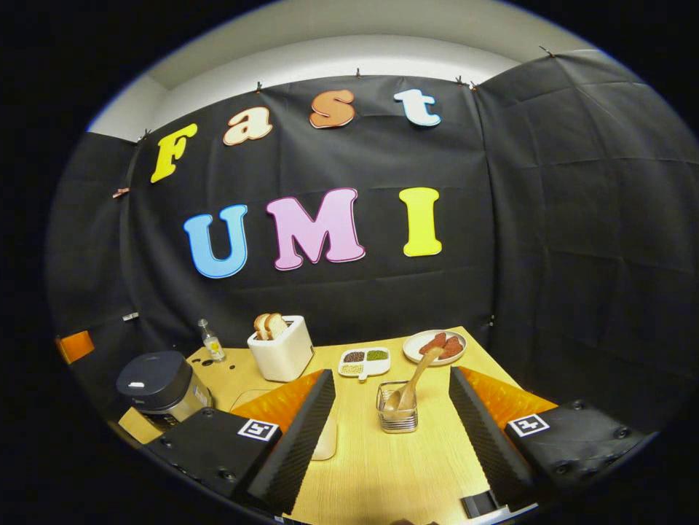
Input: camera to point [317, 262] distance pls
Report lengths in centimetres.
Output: 89.7 cm
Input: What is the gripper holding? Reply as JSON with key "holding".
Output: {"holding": null}
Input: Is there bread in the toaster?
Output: Yes, there is bread in the toaster.
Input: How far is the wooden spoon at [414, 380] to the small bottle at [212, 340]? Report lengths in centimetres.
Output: 74.8 cm
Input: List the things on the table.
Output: Toaster, bottle, divided dish, plate of food, wire basket, wooden spoon, dark-lidded appliance
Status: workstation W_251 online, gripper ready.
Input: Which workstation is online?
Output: W_251
